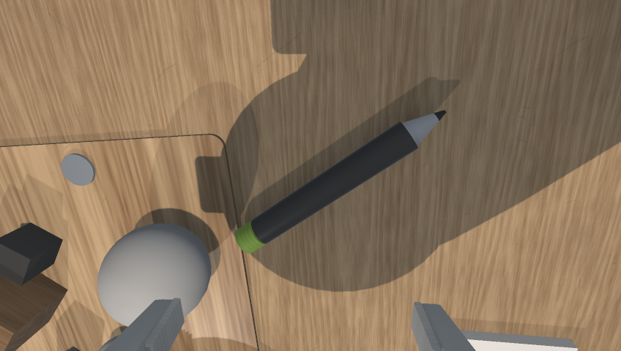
<question>Distance of the block located at (26,308) from camera < 9.6 centimetres?</question>
<answer>Nope</answer>
<question>Under 7.9 centimetres from the camera, the cube located at (27,252)?</question>
<answer>Nope</answer>
<question>Please verify whether the lens is less than 40 centimetres from point (598,224).</question>
<answer>Yep</answer>
